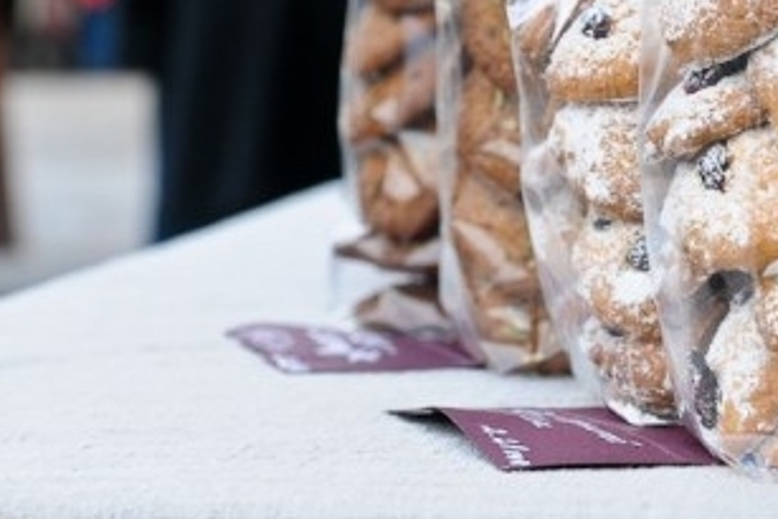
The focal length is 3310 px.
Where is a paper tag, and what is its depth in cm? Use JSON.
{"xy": [568, 439], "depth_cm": 93.8}
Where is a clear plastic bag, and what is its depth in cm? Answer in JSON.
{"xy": [490, 115], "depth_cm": 105.9}
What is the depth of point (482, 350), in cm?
105.4
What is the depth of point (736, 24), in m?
0.93
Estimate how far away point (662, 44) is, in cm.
94.9
